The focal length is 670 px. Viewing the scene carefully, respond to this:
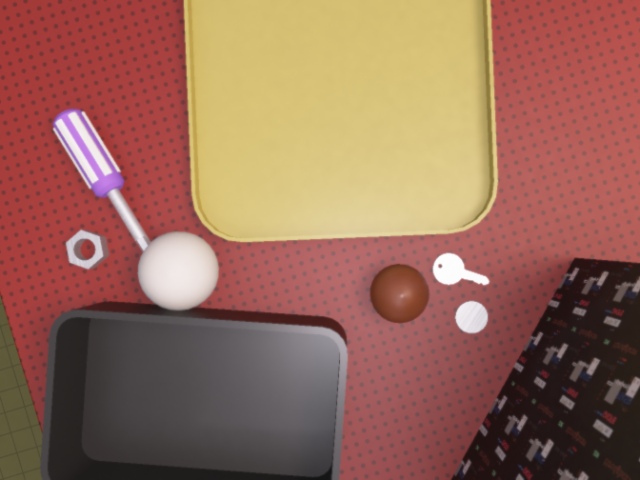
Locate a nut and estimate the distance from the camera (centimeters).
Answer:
(76,249), 50.9 centimeters

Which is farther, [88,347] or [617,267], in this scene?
[88,347]

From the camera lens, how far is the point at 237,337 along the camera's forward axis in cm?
51.0

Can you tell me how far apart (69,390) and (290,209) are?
20.6 cm

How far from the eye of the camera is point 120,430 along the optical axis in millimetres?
513

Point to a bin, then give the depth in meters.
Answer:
[192, 394], 0.511 meters

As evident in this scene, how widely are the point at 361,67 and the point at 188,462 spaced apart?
32.6cm

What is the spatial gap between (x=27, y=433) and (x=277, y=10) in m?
0.98

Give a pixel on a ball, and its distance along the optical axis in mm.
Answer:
(178, 270), 458 mm

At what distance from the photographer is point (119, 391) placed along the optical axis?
0.51 m

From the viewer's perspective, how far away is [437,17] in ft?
1.66

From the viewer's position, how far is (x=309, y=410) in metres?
0.51

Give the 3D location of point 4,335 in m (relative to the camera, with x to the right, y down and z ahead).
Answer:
(-0.556, 0.168, 1.192)

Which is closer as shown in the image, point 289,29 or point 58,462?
point 58,462

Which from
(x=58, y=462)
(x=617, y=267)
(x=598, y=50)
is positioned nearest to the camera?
(x=617, y=267)

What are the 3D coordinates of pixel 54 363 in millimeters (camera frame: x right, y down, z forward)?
(-178, 83, 455)

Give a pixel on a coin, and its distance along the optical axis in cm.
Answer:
(471,316), 50.5 cm

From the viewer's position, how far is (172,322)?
1.482 ft

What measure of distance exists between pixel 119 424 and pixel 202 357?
0.08 metres

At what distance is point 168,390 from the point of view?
1.678 feet

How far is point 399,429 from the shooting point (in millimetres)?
509
